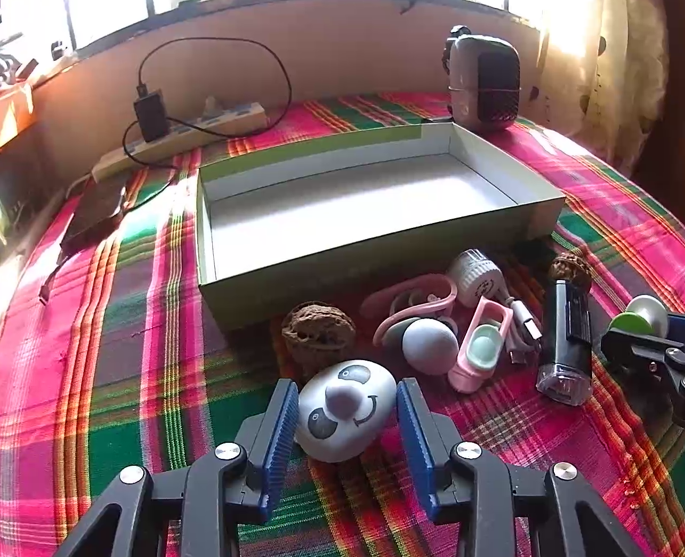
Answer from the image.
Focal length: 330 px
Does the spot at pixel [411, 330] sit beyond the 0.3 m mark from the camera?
no
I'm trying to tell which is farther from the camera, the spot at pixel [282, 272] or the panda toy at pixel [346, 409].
The spot at pixel [282, 272].
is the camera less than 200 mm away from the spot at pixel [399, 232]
yes
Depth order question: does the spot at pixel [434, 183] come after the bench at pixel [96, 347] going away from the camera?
yes
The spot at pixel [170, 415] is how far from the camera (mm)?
129 mm.
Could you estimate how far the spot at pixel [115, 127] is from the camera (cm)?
40.3 cm.
